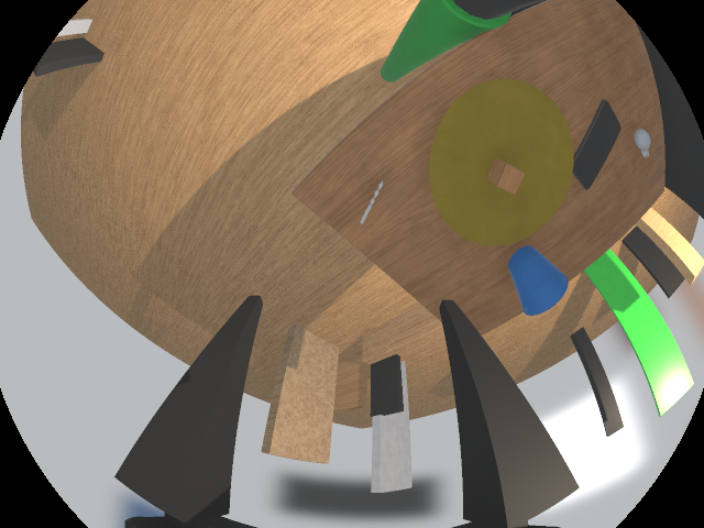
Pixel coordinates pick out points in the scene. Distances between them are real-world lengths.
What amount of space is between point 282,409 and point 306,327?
0.76 metres

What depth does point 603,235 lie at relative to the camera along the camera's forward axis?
27.3 centimetres

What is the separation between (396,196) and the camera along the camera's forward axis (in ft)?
0.91

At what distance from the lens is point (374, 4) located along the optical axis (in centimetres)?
53.7

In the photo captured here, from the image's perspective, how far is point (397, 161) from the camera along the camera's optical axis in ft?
0.82

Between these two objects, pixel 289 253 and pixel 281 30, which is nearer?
pixel 281 30

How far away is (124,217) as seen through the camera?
4.087 feet

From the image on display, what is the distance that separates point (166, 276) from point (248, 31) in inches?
78.68

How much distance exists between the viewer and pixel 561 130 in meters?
0.18

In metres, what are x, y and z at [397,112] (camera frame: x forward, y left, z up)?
(0.213, -0.050, 0.165)

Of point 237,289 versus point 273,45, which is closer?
point 273,45

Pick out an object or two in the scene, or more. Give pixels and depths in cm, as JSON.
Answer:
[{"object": "cup", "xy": [531, 275], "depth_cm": 26.6}, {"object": "phone", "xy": [583, 154], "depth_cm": 18.9}, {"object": "plate", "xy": [512, 138], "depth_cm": 20.7}, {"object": "cube", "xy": [505, 176], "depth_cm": 21.3}]

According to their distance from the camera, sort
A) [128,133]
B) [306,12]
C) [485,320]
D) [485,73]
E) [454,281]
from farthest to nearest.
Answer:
[128,133]
[306,12]
[485,320]
[454,281]
[485,73]

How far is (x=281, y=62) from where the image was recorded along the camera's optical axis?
72.7 cm

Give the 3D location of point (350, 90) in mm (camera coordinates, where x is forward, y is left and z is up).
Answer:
(825, 7, 762)

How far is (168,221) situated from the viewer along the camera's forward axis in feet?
4.21

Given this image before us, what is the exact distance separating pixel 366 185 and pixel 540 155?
0.24m

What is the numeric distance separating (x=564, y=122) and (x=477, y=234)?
0.21 meters
